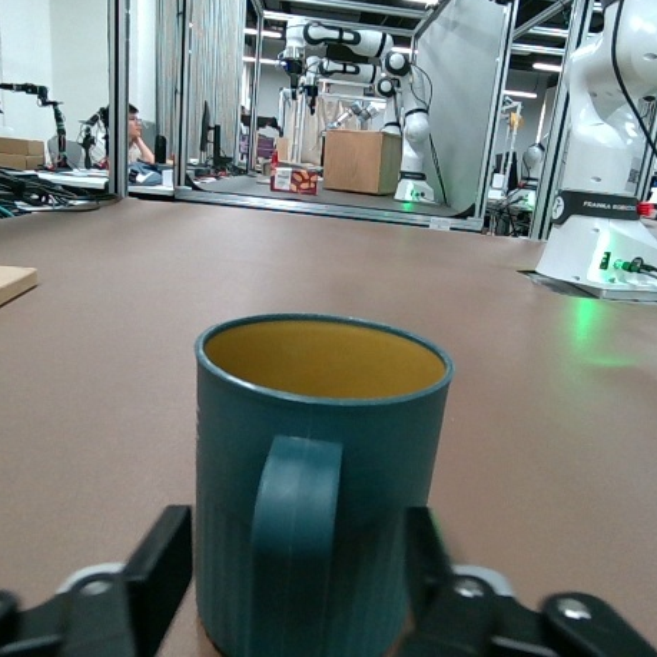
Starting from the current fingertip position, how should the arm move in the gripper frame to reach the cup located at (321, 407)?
0.7 cm to the right, 4.4 cm up, 2.7 cm back

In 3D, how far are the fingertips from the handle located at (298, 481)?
4.7 cm

